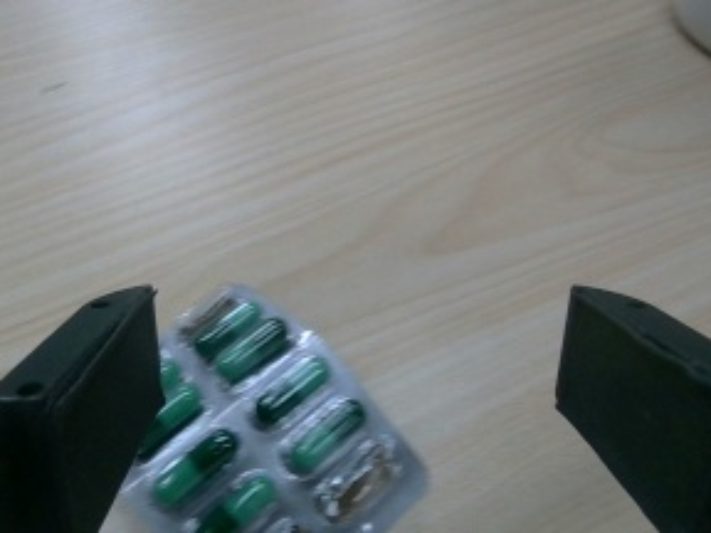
**Question:** What's the distance from my viewpoint to the spot at pixel (169, 141)? Answer in cm.
**Answer:** 20.5 centimetres

**Question:** What's the distance from my viewpoint to the spot at pixel (630, 11)? Answer in cm.
**Answer:** 26.5 centimetres

**Question:** What's the distance from my viewpoint to the spot at pixel (275, 405)? Answer in cm.
**Answer:** 12.6 centimetres

